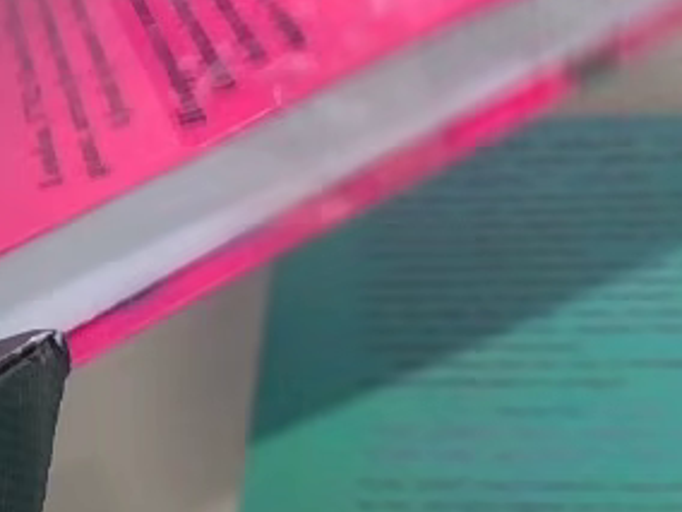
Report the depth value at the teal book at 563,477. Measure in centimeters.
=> 26.2
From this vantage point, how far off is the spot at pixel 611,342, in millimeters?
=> 290
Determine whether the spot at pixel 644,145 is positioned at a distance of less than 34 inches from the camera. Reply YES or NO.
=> YES
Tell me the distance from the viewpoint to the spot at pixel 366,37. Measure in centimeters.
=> 20.4
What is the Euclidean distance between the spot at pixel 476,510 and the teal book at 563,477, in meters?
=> 0.026
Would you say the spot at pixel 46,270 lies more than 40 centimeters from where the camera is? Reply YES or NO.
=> NO
